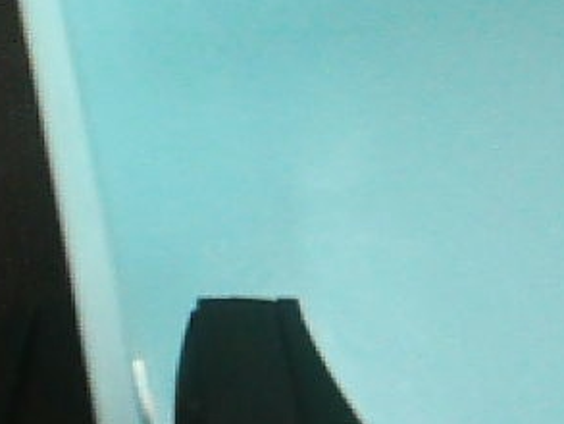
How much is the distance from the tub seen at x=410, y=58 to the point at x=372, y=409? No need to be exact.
About 74 mm.

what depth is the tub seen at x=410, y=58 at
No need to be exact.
Roughly 213 mm from the viewpoint.

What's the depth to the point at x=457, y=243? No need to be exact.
209 mm from the camera.

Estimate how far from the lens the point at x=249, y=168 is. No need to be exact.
Depth: 206 mm.

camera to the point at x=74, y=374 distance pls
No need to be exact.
Roughly 89 mm.

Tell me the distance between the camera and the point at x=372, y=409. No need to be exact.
Looks like 205 mm.

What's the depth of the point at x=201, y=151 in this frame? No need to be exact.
The camera is 206 mm from the point at x=201, y=151.

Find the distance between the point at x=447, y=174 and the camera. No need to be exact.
Somewhere near 211 mm.

